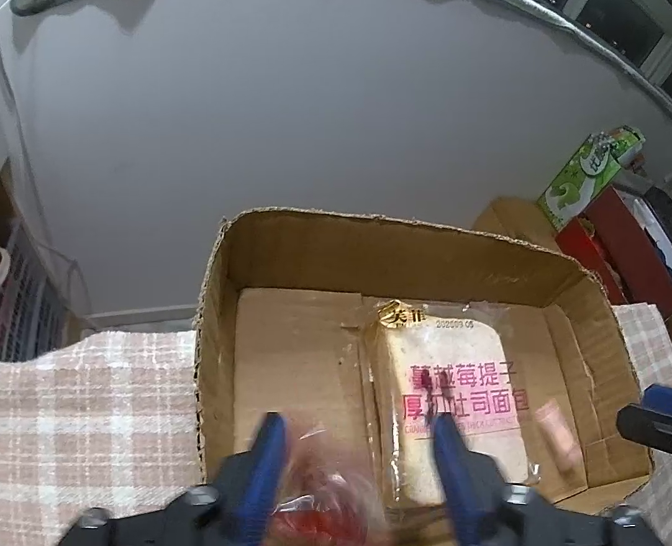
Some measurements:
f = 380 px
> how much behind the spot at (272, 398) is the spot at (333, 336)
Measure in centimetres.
3.0 cm
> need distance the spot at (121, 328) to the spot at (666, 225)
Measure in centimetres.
144.6 cm
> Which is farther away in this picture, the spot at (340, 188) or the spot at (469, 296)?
The spot at (340, 188)
